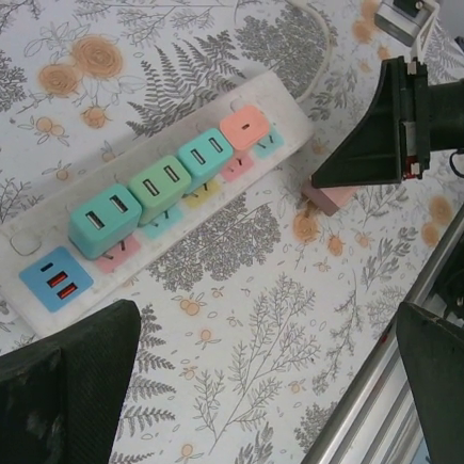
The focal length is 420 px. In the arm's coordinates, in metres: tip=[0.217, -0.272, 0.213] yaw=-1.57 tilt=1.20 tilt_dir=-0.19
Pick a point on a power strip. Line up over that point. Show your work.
Power strip: at (12, 250)
Going straight down, the gripper lands at: (152, 345)
Gap right in the picture: about -0.102 m
Gap up in the picture: about 0.054 m
Picture right, in the arm's axes = (cos(yaw), sin(yaw)) = (cos(-1.57), sin(-1.57)) = (0.001, -1.000)
Picture up, in the arm's axes = (-sin(yaw), cos(yaw)) = (1.000, 0.001)
Move = gap right * picture right + gap up * picture up = -0.102 * (0.001, -1.000) + 0.054 * (1.000, 0.001) = (0.054, 0.102) m
New position = tip + move = (0.217, -0.272) + (0.054, 0.102) = (0.271, -0.170) m
Distance to move = sqrt(0.054^2 + 0.102^2) = 0.115 m
Already lined up (within 0.02 m)? 0.115 >= 0.02, so no
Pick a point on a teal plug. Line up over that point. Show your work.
Teal plug: at (107, 219)
Going straight down, the gripper lands at: (152, 345)
Gap right in the picture: about -0.049 m
Gap up in the picture: about 0.069 m
Picture right, in the arm's axes = (cos(yaw), sin(yaw)) = (cos(-1.57), sin(-1.57)) = (0.001, -1.000)
Picture up, in the arm's axes = (-sin(yaw), cos(yaw)) = (1.000, 0.001)
Move = gap right * picture right + gap up * picture up = -0.049 * (0.001, -1.000) + 0.069 * (1.000, 0.001) = (0.069, 0.049) m
New position = tip + move = (0.217, -0.272) + (0.069, 0.049) = (0.286, -0.223) m
Distance to move = sqrt(0.069^2 + 0.049^2) = 0.085 m
Already lined up (within 0.02 m)? 0.085 >= 0.02, so no
